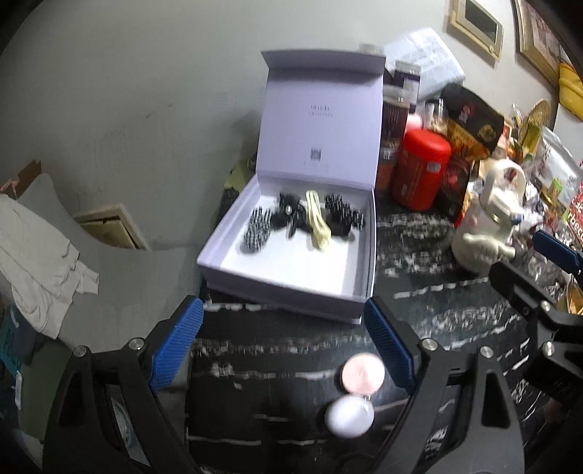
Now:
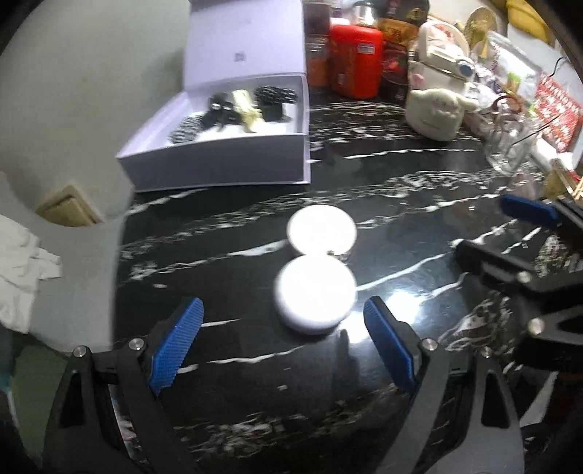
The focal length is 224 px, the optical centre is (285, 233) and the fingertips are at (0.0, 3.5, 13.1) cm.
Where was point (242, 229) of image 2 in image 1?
[306, 355]
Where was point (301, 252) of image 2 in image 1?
[349, 391]
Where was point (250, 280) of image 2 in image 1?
[307, 396]
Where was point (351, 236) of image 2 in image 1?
[382, 379]
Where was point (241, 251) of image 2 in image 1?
[303, 372]
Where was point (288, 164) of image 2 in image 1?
[350, 312]
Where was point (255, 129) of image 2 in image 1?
[324, 248]
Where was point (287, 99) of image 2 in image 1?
[356, 225]
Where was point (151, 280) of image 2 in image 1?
[228, 380]
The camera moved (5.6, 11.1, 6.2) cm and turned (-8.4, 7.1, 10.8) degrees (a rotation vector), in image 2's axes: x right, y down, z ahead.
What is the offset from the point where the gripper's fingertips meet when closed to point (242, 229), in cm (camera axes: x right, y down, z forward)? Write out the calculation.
Match in image 1: (306, 355)
Lens distortion: too large to triangulate
Depth by eye ≈ 20.1 cm
Right of the camera = (x - centre x) × depth / focal length = (242 - 285) × 20.1 / 224 = -3.9 cm
Down from the camera = (y - centre y) × depth / focal length = (229 - 233) × 20.1 / 224 = -0.4 cm
Offset = (right, down, depth) - fingertips = (-3.9, -0.4, 20.1) - (0.0, 3.5, 13.1) = (-3.9, -3.9, 7.0) cm
Is that point where the fingertips would close? no
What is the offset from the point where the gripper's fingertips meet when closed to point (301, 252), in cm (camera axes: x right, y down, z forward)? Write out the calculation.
Match in image 1: (349, 391)
Lens distortion: too large to triangulate
Depth by eye ≈ 15.9 cm
Right of the camera = (x - centre x) × depth / focal length = (301 - 285) × 15.9 / 224 = 1.1 cm
Down from the camera = (y - centre y) × depth / focal length = (252 - 233) × 15.9 / 224 = 1.3 cm
Offset = (right, down, depth) - fingertips = (1.1, 1.3, 15.9) - (0.0, 3.5, 13.1) = (1.1, -2.2, 2.8) cm
Is that point where the fingertips would close? no
